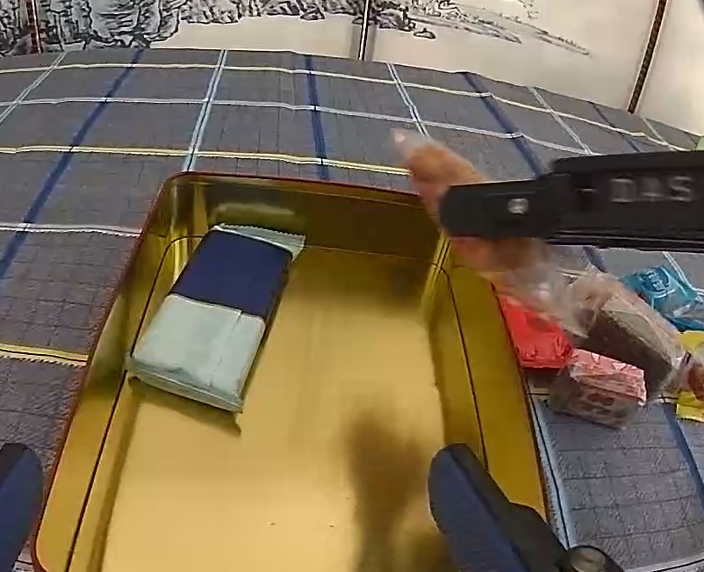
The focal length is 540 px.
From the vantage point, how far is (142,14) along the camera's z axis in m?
0.669

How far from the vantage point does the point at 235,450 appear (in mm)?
230

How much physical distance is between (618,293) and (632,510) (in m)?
0.152

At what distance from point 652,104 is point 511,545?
99.4cm

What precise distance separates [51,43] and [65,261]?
0.568m

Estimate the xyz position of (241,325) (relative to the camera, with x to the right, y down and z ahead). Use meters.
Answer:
(-0.054, 0.019, 0.261)

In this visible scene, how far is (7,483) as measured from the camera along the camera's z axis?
78mm

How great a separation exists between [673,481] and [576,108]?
56.5 cm

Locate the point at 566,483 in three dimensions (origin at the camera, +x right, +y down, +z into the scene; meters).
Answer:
(0.112, 0.096, 0.244)

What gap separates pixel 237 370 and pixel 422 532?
112 mm

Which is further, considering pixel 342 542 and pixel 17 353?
pixel 17 353

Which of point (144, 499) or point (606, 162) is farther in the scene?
point (144, 499)

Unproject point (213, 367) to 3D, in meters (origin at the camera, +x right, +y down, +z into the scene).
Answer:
(-0.062, 0.037, 0.237)

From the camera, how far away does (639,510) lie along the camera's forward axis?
0.237 metres

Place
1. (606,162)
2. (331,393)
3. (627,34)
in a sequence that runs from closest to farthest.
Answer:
(606,162) → (331,393) → (627,34)

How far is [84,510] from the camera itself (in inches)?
7.34

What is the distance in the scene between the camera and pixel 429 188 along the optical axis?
20.8 cm

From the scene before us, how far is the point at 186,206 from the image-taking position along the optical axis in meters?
0.305

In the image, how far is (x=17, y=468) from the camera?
0.083 meters

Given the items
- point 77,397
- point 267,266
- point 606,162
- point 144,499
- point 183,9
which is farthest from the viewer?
point 183,9

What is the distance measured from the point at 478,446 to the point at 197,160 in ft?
0.982

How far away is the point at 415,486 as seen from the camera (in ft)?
0.765

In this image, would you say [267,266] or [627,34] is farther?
[627,34]
